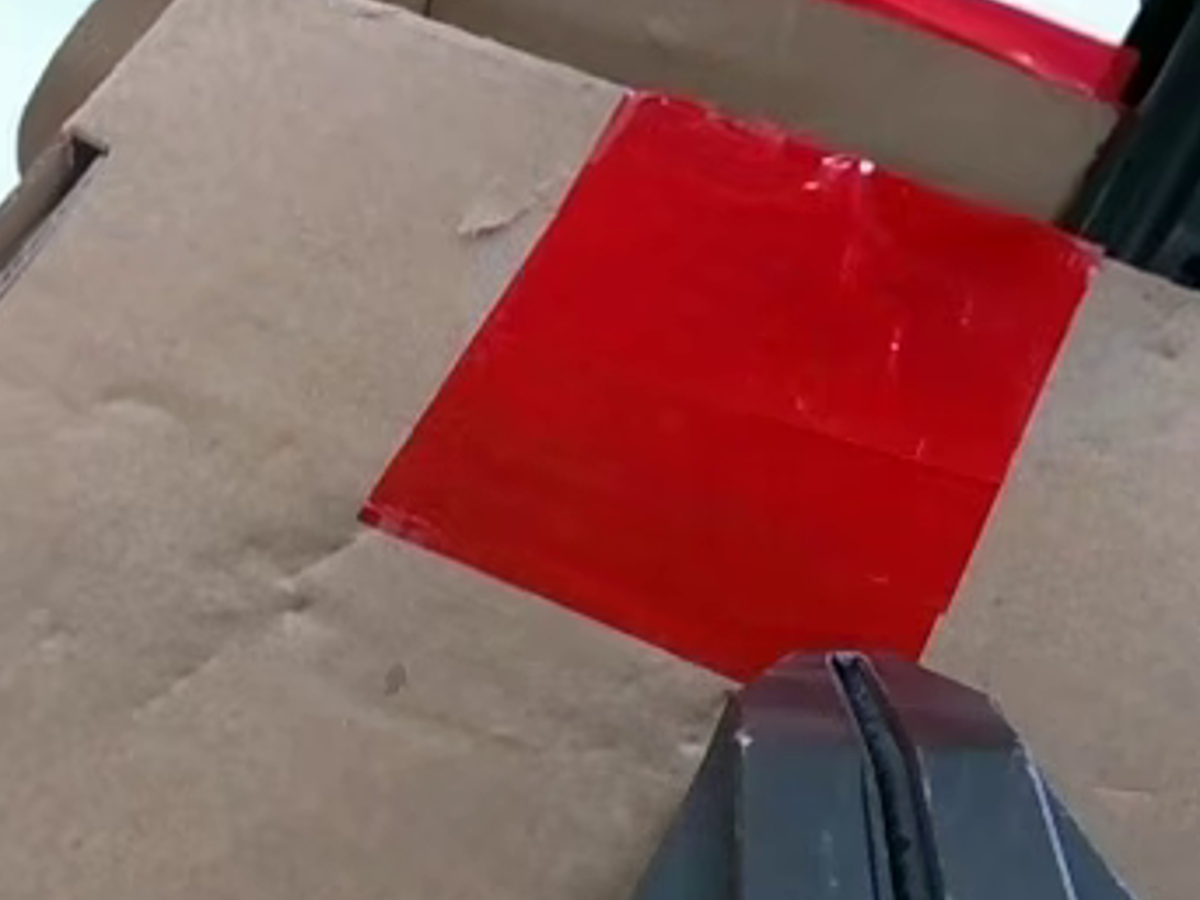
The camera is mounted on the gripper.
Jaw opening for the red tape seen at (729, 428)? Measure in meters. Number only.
0.046
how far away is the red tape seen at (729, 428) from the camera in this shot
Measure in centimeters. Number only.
11.8
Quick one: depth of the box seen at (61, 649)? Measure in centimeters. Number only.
10.1
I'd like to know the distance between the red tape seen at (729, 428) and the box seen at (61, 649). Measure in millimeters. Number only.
55
